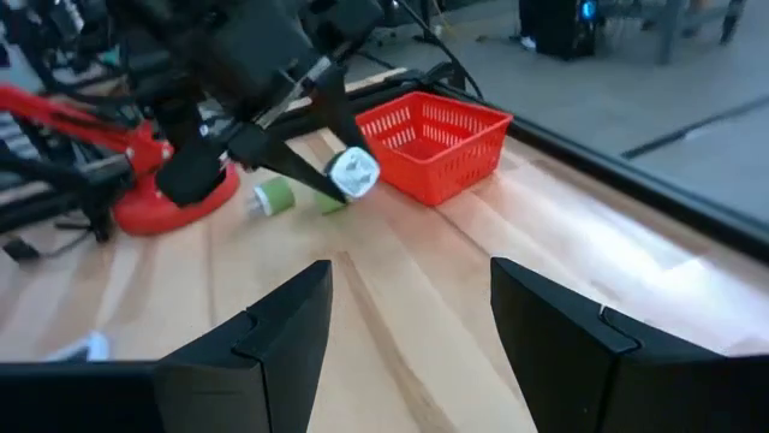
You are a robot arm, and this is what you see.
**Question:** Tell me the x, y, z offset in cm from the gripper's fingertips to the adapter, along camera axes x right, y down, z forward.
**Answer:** (-2.9, -4.6, 15.9)

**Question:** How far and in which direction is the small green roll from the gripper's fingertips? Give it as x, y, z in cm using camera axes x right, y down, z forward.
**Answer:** (-12.2, -3.5, 29.3)

